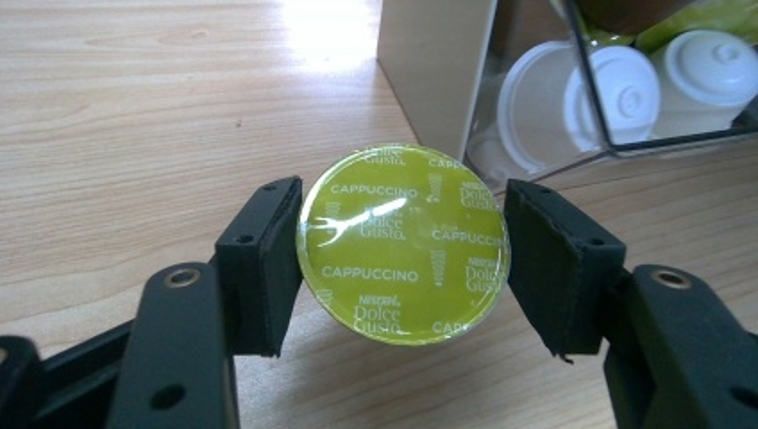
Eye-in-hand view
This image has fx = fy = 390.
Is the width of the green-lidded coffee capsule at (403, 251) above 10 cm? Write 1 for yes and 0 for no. 0
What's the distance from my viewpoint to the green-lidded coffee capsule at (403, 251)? Close to 85 mm.
